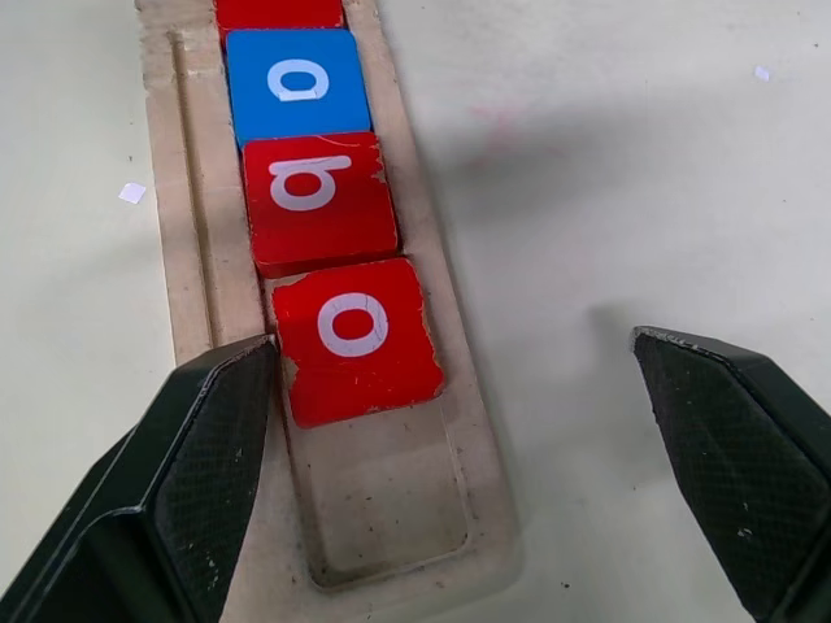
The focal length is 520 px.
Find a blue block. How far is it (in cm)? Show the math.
Pixel: (295, 81)
Endpoints: (229, 89), (360, 73)
Size in pixels = sqrt((360 - 229)**2 + (89 - 73)**2) = 132 px
Actual size ~ 3.2 cm
Distance = focal length * actual size / size in pixels = 520 * 3.2 / 132 = 12.6 cm
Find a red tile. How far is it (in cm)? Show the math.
Pixel: (359, 351)
Endpoints: (339, 268), (371, 412)
Size in pixels = sqrt((371 - 339)**2 + (412 - 268)**2) = 148 px
Actual size ~ 3.1 cm
Distance = focal length * actual size / size in pixels = 520 * 3.1 / 148 = 10.9 cm
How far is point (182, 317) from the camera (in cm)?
11.3
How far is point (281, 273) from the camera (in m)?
0.113
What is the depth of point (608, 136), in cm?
14.7
